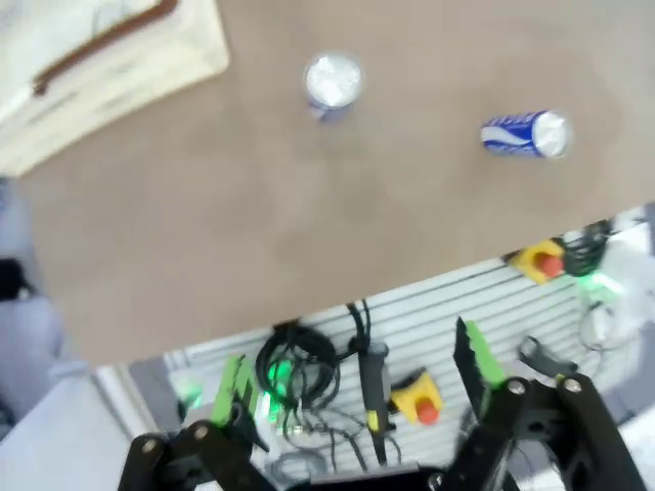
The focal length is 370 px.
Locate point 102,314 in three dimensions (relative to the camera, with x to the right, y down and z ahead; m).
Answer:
(-0.341, 0.096, 0.485)

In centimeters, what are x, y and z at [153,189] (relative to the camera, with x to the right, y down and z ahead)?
(-23.0, -8.1, 44.7)

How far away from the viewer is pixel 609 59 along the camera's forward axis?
0.42 m

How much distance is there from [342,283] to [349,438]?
1.203ft

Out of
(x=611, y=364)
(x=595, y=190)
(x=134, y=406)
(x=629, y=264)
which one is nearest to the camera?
(x=595, y=190)

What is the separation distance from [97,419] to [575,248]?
1.95 metres

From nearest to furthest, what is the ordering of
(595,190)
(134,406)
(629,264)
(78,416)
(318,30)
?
(318,30) < (595,190) < (629,264) < (78,416) < (134,406)

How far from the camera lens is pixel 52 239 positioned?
45.4 centimetres

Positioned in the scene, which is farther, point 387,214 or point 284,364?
point 284,364

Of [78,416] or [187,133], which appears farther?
[78,416]

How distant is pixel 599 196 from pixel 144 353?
2.426 feet

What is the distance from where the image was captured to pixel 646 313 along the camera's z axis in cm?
48.9

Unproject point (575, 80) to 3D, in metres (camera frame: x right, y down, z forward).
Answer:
(0.369, -0.256, 0.427)

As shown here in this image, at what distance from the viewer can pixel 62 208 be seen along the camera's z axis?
445 mm

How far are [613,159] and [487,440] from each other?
0.59 metres

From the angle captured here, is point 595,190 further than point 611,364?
No

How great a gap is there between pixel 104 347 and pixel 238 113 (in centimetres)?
40.7

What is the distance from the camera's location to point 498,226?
474 mm

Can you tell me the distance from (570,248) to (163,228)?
2.295 ft

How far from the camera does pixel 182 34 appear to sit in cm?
26.6

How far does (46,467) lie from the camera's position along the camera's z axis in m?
0.90

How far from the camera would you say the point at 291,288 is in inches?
19.02

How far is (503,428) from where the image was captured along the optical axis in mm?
80
